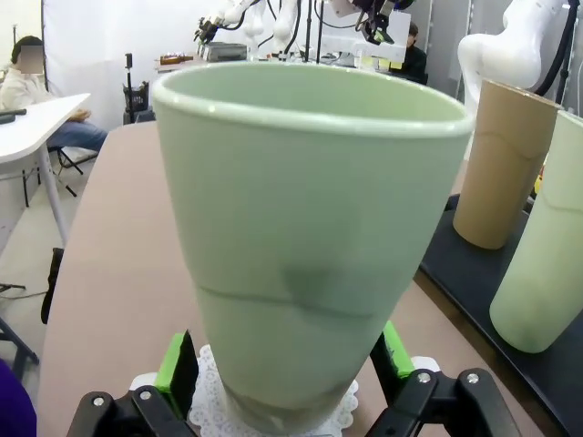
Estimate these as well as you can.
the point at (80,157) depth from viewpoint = 246.1 cm
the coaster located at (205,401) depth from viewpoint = 15.7 cm
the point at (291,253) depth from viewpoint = 6.5 cm
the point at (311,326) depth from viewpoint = 8.1 cm
